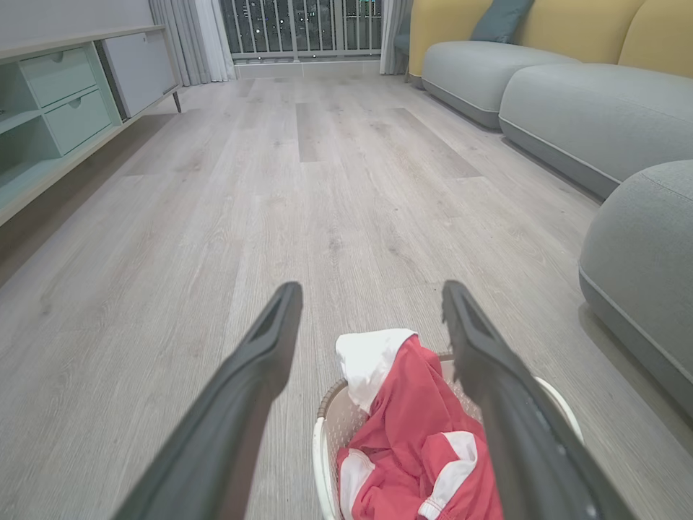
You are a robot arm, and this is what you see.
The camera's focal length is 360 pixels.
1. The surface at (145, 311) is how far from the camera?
34.8 in
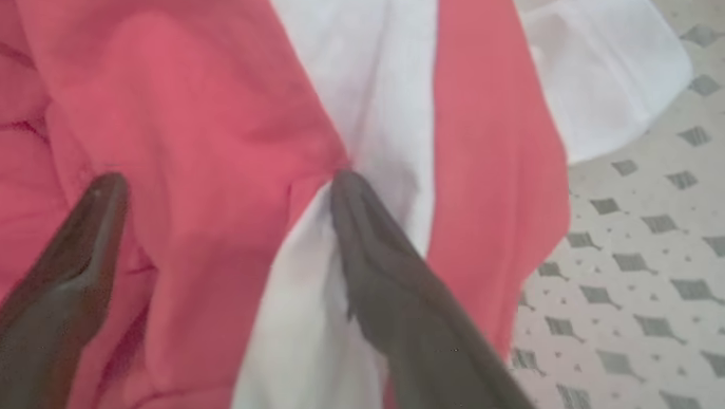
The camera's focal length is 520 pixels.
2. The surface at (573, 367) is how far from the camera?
5.7 in
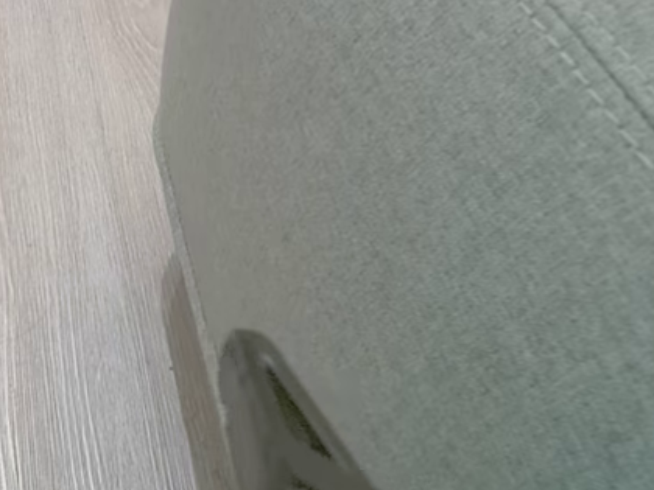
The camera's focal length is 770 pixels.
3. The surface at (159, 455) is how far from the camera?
18.5 in
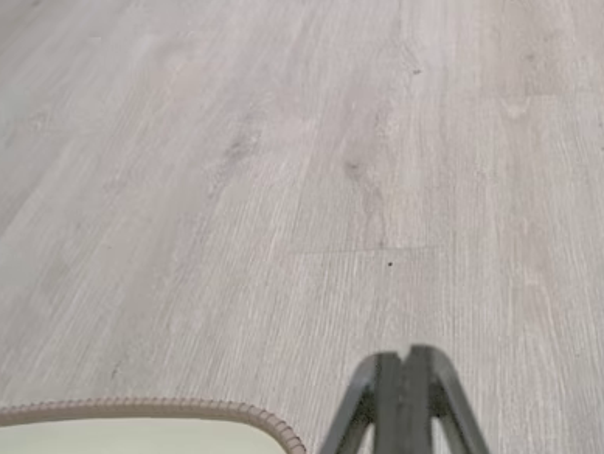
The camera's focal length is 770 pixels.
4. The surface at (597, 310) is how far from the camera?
28.1 in
